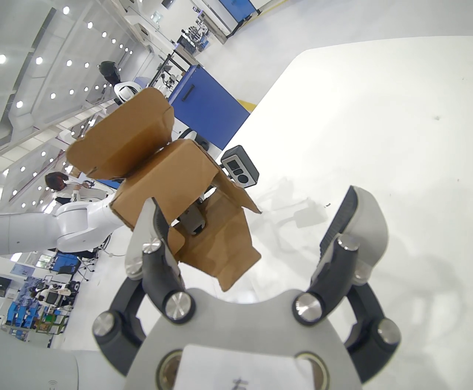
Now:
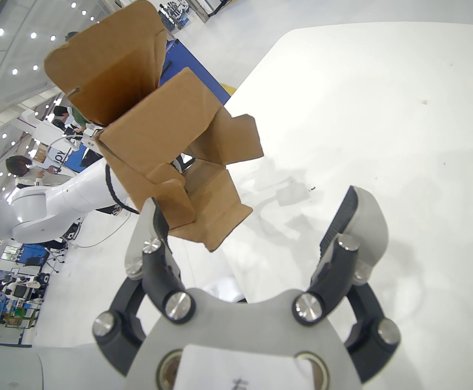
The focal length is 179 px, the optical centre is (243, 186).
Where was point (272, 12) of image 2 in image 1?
[287, 29]
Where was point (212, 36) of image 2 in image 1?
[230, 56]
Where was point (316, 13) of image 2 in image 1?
[331, 26]
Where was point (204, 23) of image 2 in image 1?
[222, 44]
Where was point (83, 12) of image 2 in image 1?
[113, 41]
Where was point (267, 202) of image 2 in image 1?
[285, 222]
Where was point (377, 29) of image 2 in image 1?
[388, 48]
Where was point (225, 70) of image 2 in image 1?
[244, 87]
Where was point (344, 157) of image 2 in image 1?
[359, 177]
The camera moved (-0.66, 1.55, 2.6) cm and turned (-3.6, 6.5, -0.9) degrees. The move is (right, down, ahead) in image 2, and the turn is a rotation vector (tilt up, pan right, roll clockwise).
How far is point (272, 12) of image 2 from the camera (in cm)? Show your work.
Match in image 1: (287, 29)
Lens distortion: too large to triangulate
Depth ≈ 263.3 cm
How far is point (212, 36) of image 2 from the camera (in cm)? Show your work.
Match in image 1: (230, 56)
Lens distortion: too large to triangulate
Depth ≈ 406.6 cm
